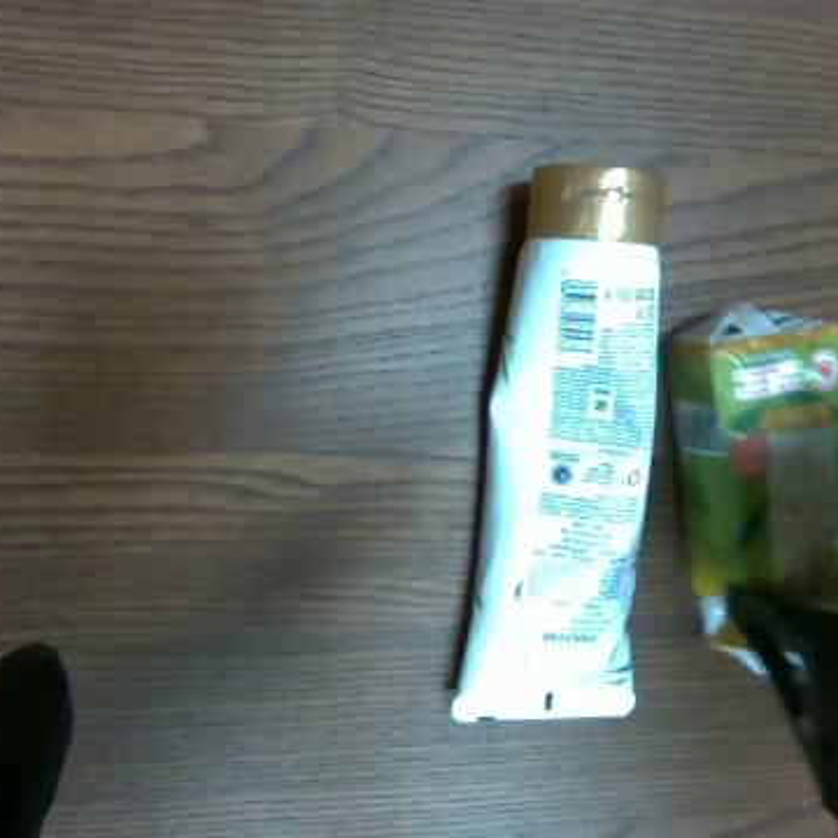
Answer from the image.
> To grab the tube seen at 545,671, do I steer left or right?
right
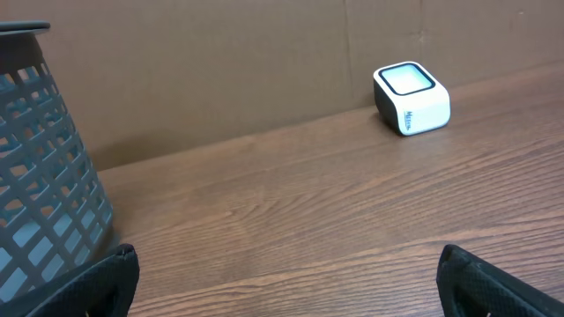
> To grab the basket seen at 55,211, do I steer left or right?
left
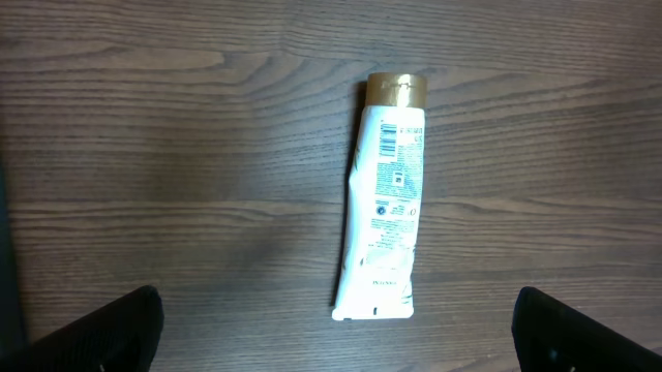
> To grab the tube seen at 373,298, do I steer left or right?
right
